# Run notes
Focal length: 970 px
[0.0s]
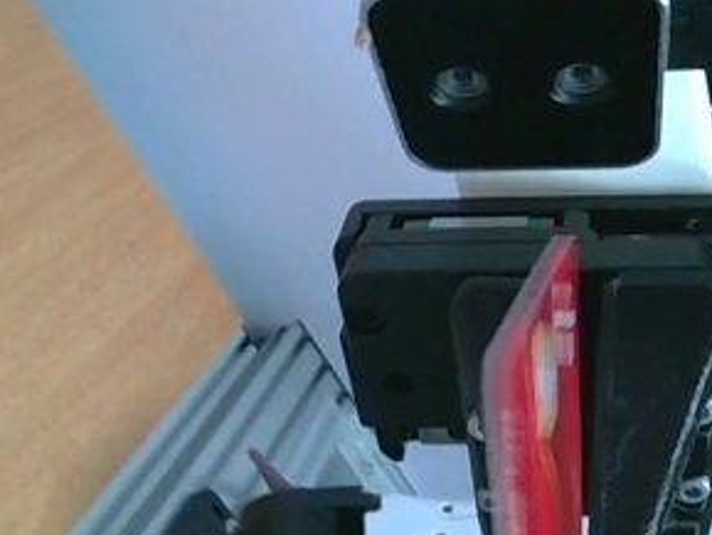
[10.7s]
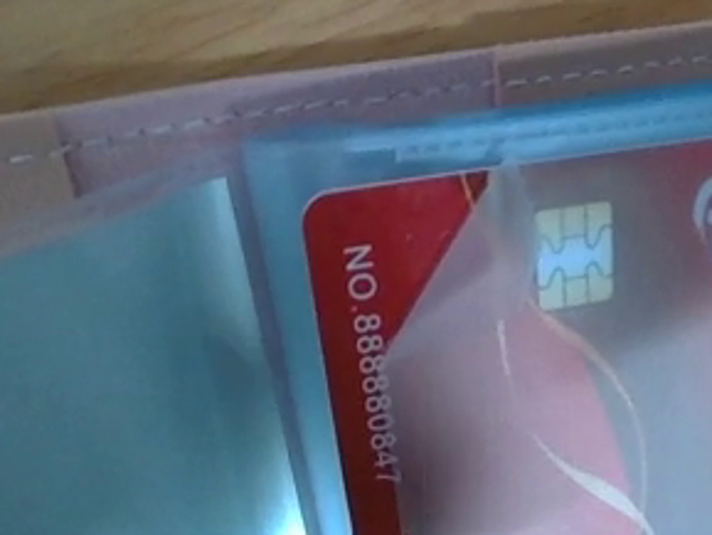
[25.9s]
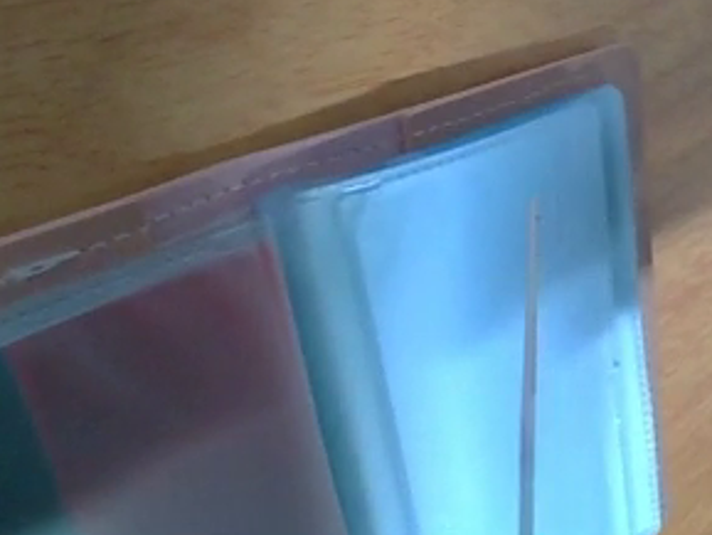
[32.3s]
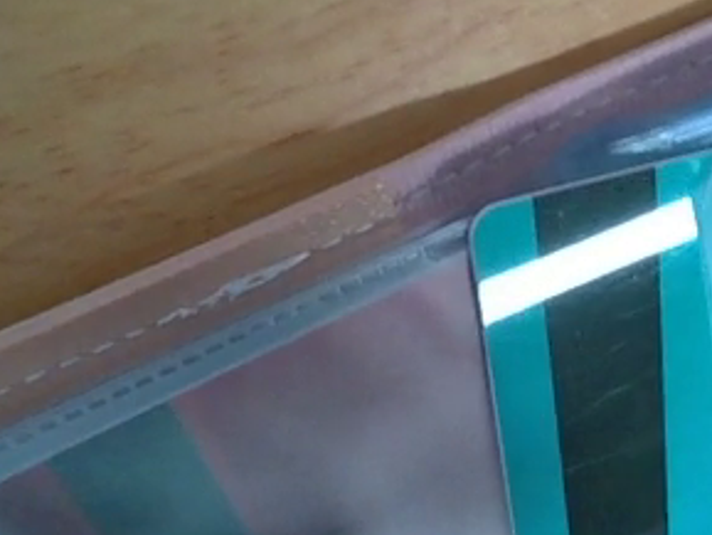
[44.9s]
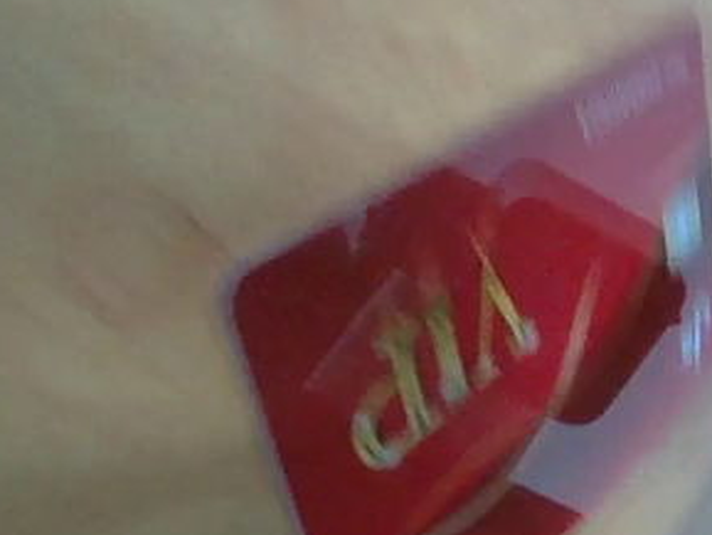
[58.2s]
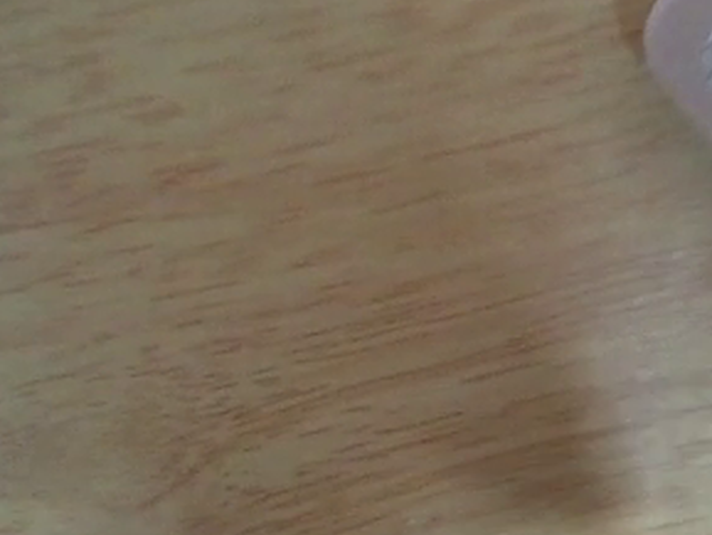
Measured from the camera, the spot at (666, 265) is 9 cm away.
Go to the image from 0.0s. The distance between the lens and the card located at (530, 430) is 9 cm.
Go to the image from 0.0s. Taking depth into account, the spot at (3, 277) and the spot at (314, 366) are 30 cm apart.
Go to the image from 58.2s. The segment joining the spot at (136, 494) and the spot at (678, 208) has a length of 6 cm.
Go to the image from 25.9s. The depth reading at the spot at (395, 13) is 15 cm.
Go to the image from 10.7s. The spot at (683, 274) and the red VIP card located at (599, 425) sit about 2 cm from each other.
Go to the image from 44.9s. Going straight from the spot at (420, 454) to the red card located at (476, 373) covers 1 cm.
